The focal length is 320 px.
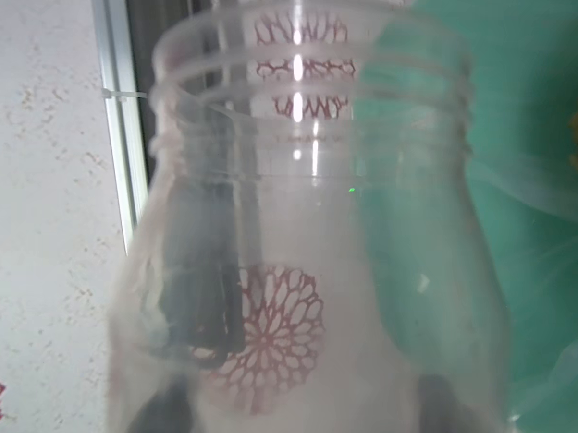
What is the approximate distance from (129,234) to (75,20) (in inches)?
8.70

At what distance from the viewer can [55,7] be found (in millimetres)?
351

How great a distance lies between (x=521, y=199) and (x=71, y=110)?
44.6 cm

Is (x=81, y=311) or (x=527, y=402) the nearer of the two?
(x=527, y=402)

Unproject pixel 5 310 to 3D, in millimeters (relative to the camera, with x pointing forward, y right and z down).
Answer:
(350, -287, 89)

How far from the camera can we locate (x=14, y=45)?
0.342m

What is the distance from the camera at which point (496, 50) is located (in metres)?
0.193

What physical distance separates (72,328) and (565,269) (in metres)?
0.477

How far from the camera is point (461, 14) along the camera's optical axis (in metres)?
0.168

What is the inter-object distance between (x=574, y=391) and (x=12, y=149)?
48.7cm

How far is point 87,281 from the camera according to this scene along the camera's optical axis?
38.0 centimetres

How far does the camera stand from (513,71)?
0.689 ft

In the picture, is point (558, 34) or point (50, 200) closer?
point (558, 34)

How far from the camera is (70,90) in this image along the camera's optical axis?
362mm

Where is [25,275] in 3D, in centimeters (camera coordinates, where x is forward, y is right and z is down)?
(35.5, -27.1, 5.7)

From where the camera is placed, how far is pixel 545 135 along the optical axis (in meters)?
0.248

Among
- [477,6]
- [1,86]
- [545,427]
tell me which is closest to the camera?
[545,427]
